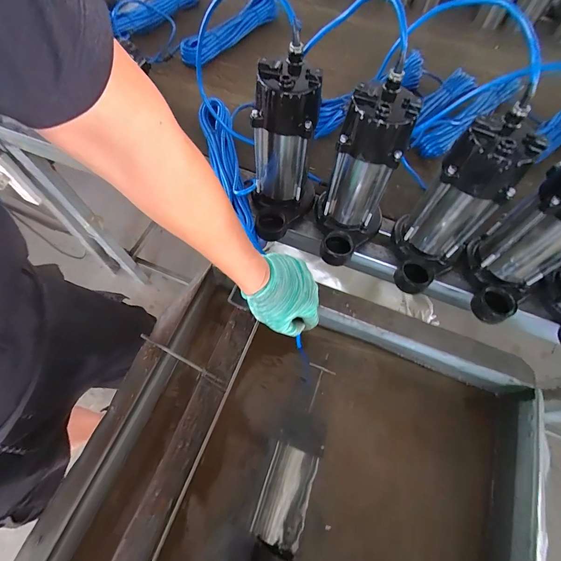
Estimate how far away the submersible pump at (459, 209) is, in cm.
45.0
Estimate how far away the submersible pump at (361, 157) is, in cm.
46.8
